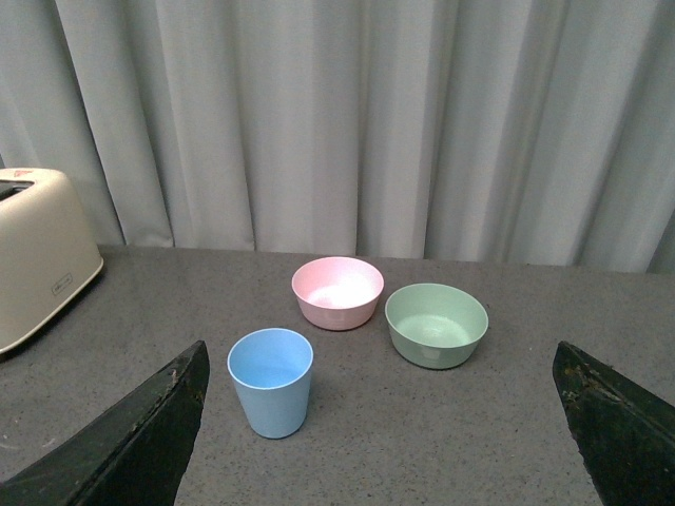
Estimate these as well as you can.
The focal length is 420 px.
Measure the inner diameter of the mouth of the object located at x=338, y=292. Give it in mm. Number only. 115
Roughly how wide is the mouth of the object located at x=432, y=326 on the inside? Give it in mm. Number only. 111
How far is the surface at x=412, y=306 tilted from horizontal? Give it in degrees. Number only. 67
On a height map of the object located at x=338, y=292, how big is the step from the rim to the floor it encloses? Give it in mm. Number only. 44
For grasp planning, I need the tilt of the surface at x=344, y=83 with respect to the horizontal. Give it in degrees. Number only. 90
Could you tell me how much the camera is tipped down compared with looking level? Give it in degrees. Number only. 30
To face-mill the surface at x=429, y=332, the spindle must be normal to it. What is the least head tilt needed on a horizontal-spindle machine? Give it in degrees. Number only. 82
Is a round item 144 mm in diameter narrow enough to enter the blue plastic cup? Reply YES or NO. NO
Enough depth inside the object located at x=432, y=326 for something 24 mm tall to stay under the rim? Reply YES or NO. YES
